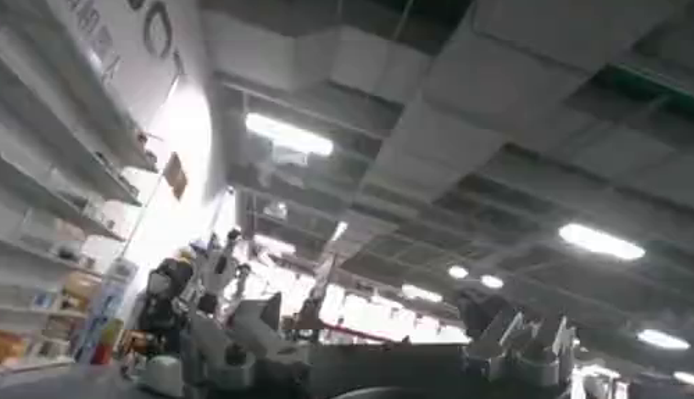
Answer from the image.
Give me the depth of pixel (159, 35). 380cm
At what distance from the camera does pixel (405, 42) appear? 452cm
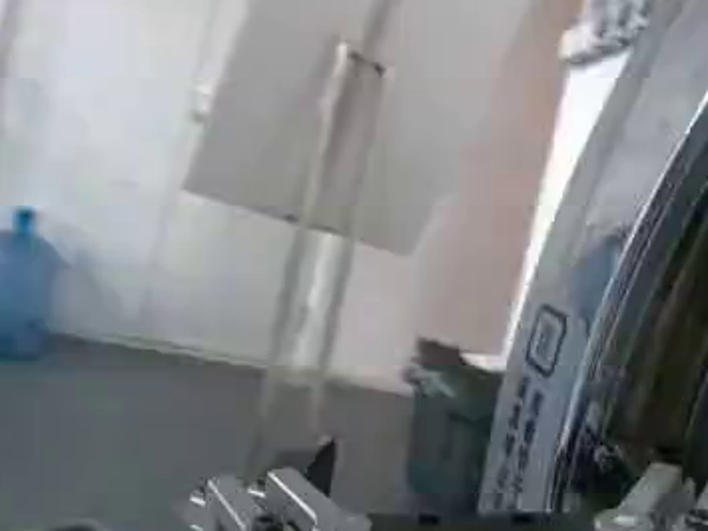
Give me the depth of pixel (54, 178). 283cm
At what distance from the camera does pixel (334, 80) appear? 134cm
